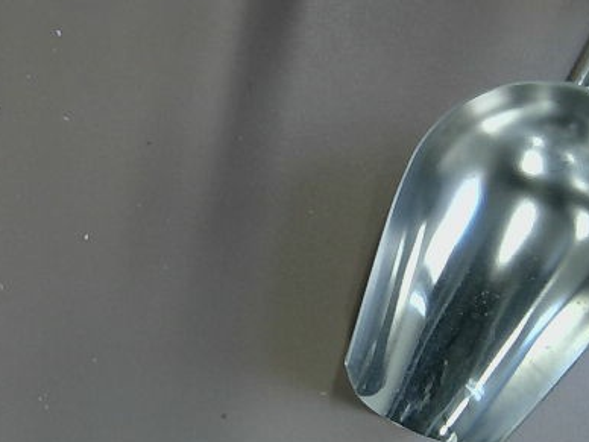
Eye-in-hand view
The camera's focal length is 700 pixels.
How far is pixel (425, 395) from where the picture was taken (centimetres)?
28.3

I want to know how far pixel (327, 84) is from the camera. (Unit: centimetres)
31.3

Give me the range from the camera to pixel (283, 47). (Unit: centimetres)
31.4

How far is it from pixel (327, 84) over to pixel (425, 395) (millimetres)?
138

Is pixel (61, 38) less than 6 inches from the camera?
No.

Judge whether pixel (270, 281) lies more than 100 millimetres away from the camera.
Yes.

